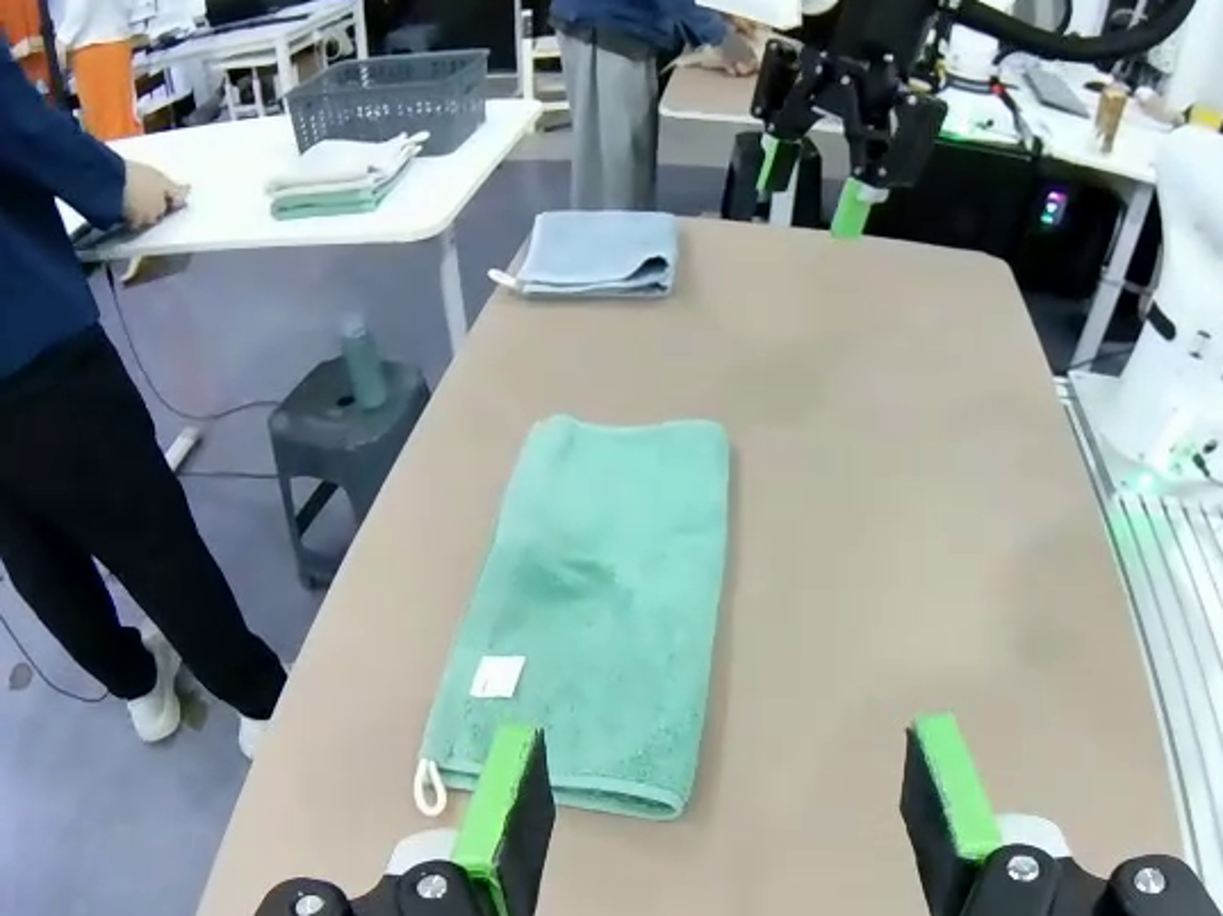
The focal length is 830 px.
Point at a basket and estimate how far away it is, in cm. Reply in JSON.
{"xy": [401, 94], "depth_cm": 107.3}
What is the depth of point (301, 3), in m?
2.935
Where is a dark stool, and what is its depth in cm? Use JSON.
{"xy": [335, 443], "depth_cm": 136.2}
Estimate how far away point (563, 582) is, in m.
0.575
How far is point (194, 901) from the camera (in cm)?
115.1
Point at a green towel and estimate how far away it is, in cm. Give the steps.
Location: (600, 584)
Endpoints: (476, 587), (714, 626)
Size in pixels = √((714 − 476)² + (626 − 587)²) = 241 px
Real size ≈ 16.9 cm
Depth = focal length × real size / size in pixels = 830 × 16.9 / 241 = 58.2 cm
